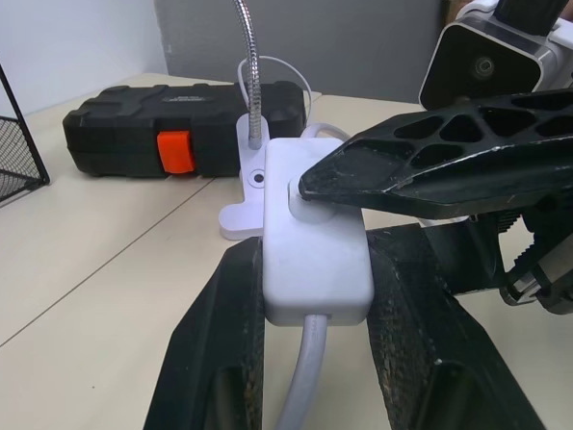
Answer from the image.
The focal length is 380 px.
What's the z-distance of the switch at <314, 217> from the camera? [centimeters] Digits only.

8.9

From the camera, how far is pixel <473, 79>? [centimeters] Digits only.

14.4

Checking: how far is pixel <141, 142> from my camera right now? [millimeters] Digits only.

371

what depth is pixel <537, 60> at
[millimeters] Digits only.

129

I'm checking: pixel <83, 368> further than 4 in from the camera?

yes

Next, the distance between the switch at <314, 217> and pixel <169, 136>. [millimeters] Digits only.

307

